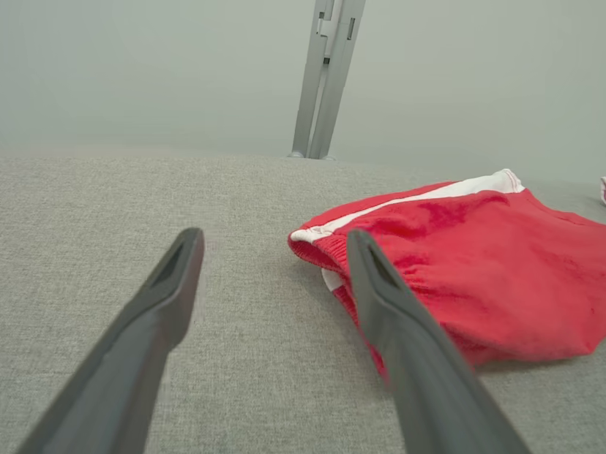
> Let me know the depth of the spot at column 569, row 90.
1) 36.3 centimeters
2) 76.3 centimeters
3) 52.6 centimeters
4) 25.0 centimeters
2
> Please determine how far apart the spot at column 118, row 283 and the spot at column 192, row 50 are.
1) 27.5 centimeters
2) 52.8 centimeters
2
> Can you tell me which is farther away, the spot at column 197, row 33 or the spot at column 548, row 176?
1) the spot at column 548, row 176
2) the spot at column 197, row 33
1
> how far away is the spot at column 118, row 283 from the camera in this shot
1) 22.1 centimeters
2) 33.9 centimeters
1
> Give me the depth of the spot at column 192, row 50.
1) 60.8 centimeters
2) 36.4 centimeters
1
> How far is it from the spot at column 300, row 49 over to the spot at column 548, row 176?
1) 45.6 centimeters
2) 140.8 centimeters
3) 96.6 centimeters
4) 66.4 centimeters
4
